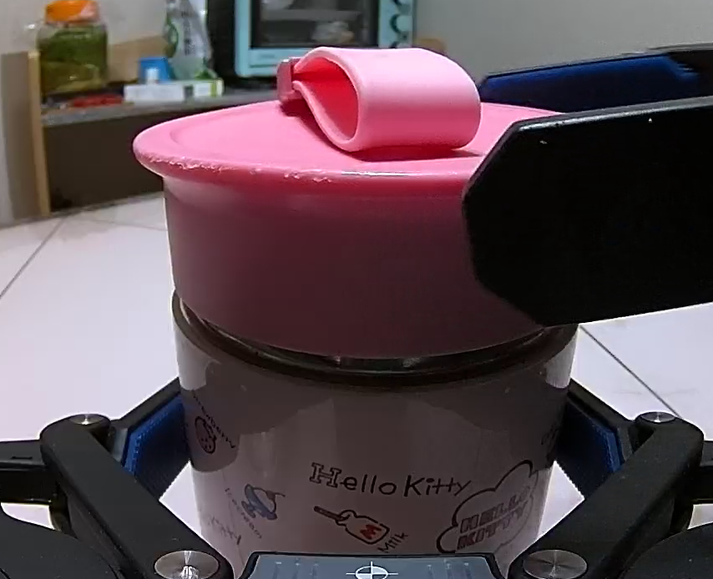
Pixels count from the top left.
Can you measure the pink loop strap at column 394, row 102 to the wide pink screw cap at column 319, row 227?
roughly 27 mm

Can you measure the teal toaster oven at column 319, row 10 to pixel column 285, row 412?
roughly 1286 mm

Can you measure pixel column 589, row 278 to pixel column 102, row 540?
roughly 72 mm

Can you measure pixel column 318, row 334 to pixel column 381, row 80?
roughly 40 mm

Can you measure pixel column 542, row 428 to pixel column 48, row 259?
roughly 444 mm

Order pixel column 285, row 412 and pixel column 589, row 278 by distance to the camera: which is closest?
Pixel column 589, row 278, by the look of it.

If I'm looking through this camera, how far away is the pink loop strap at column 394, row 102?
It's roughly 94 mm from the lens.

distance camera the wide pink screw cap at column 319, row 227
81 mm, roughly.

